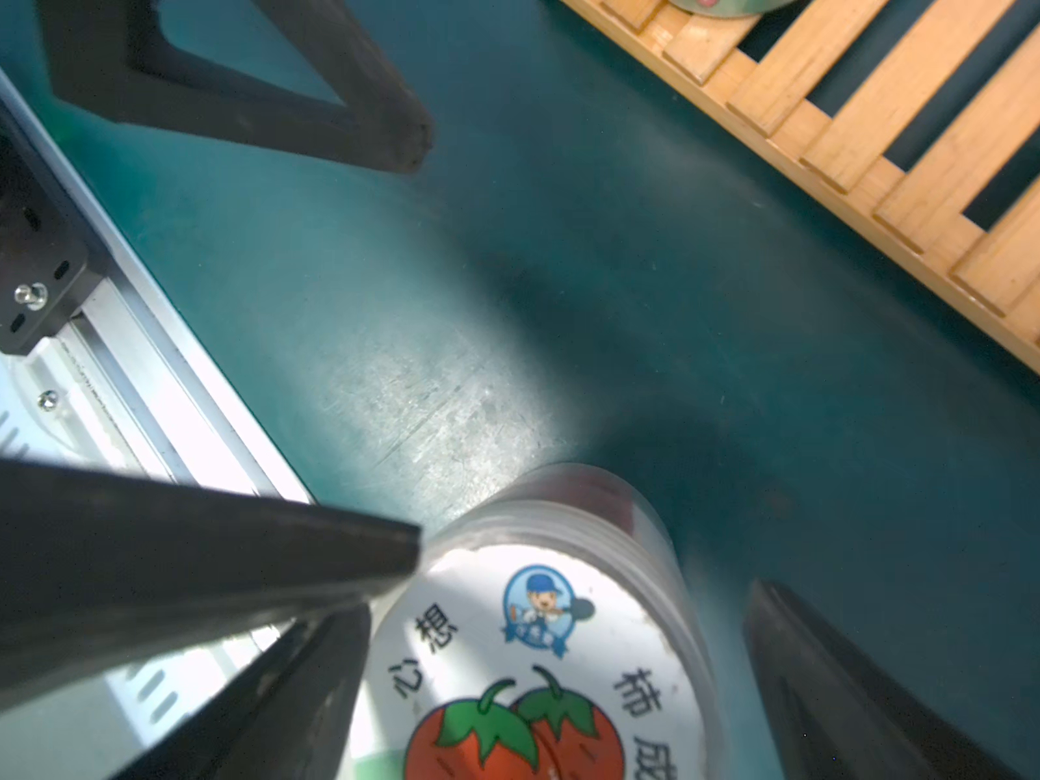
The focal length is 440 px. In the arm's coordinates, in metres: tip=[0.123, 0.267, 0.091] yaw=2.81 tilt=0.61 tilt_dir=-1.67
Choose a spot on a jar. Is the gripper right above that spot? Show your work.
Jar: at (537, 674)
Spot straight below the gripper: (555, 615)
Gap right in the picture ≈ -0.002 m
Gap up in the picture ≈ -0.006 m
Picture right, in the arm's axes = (cos(yaw), sin(yaw)) = (cos(2.81), sin(2.81)) = (-0.946, 0.326)
Picture up, in the arm's axes = (-sin(yaw), cos(yaw)) = (-0.326, -0.946)
Move = gap right · picture right + gap up · picture up = -0.002 · (-0.946, 0.326) + (-0.006) · (-0.326, -0.946) = (0.004, 0.005) m
New position = tip + move = (0.123, 0.267) + (0.004, 0.005) = (0.127, 0.272) m
Length of the move = √(0.004² + 0.005²) = 0.006 m
Lined up (within 0.02 m)? 0.006 < 0.02, so yes
